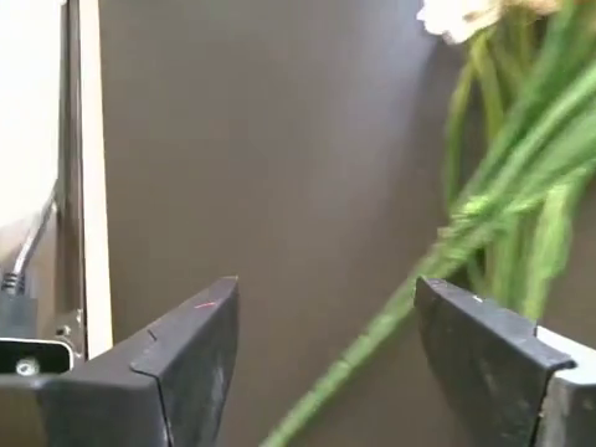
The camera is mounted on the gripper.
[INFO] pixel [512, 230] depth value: 0.13 m
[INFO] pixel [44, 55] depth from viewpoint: 0.32 m
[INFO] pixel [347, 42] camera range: 0.21 m
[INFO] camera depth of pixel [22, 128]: 0.29 m
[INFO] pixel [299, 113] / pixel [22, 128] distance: 0.22 m
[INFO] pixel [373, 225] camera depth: 0.17 m
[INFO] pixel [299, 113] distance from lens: 0.20 m
